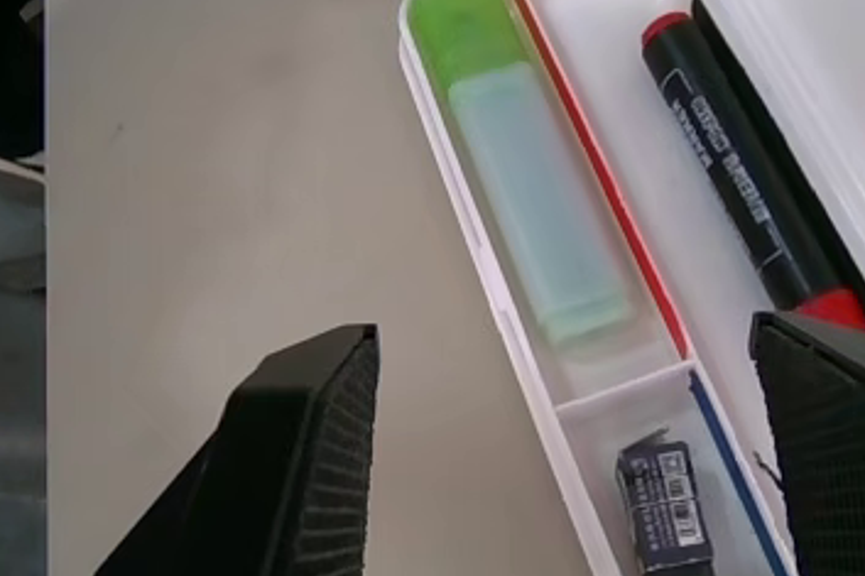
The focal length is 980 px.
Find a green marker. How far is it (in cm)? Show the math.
Pixel: (476, 55)
Edge pixels: (478, 176), (565, 138)
Size in pixels = sqrt((565 - 478)^2 + (176 - 138)^2) = 95 px
Real size: about 2.7 cm
Distance from the camera = focal length * real size / size in pixels = 980 * 2.7 / 95 = 27.9 cm
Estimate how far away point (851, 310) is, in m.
0.238
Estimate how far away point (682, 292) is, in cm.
25.4
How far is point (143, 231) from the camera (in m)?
0.282
